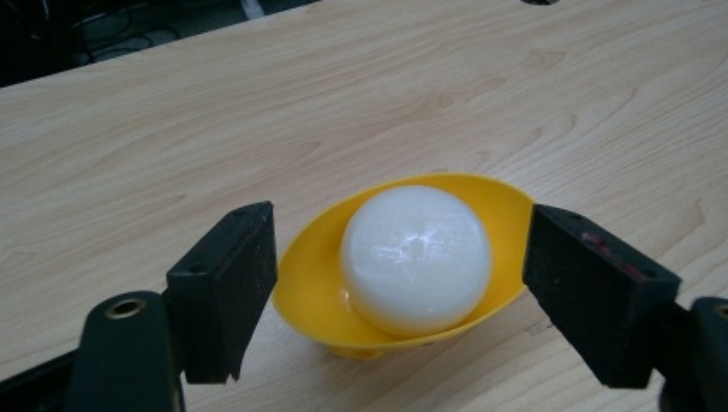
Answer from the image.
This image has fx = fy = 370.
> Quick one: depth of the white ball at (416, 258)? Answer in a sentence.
By my estimate, the white ball at (416, 258) is 15 centimetres from the camera.
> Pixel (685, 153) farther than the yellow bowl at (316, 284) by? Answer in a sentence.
Subtracting the depth of the yellow bowl at (316, 284) from that of pixel (685, 153) gives 9 centimetres.
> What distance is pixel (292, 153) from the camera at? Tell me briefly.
Measured from the camera, pixel (292, 153) is 27 centimetres away.
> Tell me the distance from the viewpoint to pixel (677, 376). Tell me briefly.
The scene depth at pixel (677, 376) is 6 centimetres.
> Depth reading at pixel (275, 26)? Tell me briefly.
Measured from the camera, pixel (275, 26) is 35 centimetres away.
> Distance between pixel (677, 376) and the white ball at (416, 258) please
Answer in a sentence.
The white ball at (416, 258) lies at a distance from pixel (677, 376) of about 10 centimetres.
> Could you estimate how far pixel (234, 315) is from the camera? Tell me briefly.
The camera sees pixel (234, 315) at a depth of 7 centimetres.
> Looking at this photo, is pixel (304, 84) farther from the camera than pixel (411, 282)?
yes
